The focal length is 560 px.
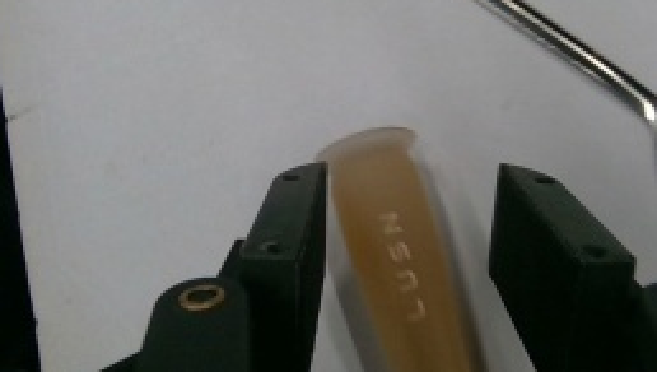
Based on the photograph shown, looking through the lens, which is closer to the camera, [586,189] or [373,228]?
[373,228]

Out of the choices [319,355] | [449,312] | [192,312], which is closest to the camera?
[192,312]

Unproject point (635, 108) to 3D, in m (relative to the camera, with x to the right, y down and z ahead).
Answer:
(0.067, -0.017, 0.117)

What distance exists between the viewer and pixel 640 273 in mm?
107

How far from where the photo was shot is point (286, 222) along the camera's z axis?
77mm

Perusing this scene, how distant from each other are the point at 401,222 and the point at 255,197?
0.042m

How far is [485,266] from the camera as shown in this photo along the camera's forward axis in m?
0.111

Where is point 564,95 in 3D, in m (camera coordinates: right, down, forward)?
(0.053, -0.020, 0.120)

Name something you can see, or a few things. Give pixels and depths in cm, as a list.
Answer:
- amber translucent handle (403, 281): 8.7 cm

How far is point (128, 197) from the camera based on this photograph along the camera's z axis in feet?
0.412

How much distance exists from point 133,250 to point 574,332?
9.0cm

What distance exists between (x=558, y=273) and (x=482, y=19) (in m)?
0.078

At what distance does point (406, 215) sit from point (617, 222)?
50 millimetres

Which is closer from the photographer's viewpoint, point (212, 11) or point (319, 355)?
point (319, 355)

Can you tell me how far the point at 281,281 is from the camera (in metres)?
0.068

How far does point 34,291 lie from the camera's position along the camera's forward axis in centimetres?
12.1

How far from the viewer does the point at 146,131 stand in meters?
0.130

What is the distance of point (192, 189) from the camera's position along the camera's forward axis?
0.124m
